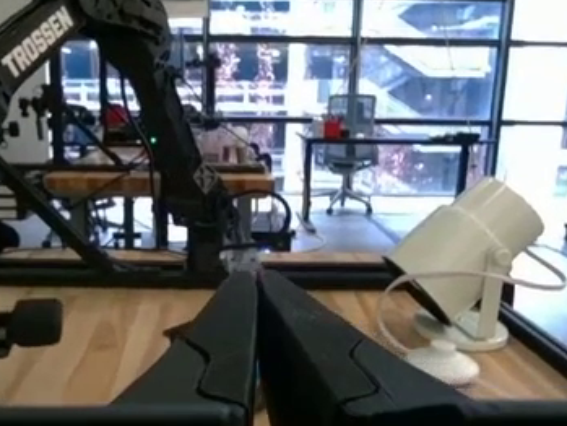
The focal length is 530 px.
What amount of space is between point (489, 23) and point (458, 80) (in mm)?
477

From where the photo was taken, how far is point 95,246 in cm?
73.9

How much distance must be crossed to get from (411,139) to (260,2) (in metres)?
1.639

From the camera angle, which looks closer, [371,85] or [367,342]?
[367,342]

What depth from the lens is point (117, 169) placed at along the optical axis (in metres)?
1.777

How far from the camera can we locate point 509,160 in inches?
177.24

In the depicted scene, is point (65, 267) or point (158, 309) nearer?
point (158, 309)

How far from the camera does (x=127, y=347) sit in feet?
1.858

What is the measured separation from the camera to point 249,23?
4.287 metres

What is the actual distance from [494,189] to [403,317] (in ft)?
0.625

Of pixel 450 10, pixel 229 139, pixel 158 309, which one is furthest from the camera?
pixel 450 10

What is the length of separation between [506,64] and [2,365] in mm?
4538

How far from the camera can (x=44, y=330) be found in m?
0.403

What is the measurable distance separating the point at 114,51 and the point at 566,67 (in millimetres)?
4563

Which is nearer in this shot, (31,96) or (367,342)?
(367,342)

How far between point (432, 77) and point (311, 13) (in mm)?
1108

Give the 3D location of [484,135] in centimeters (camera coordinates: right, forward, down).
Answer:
(160.5, 452.3, -62.7)

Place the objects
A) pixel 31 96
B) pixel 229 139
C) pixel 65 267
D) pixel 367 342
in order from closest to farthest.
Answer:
1. pixel 367 342
2. pixel 65 267
3. pixel 229 139
4. pixel 31 96

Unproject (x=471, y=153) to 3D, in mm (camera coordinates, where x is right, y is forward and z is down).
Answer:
(1513, 4554, -486)

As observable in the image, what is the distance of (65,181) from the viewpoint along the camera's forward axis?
167.8 cm

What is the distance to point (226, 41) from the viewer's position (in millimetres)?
4305

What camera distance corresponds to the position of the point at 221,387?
61 mm

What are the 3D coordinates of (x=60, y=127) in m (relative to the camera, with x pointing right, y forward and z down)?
(-1.009, 2.284, -0.387)
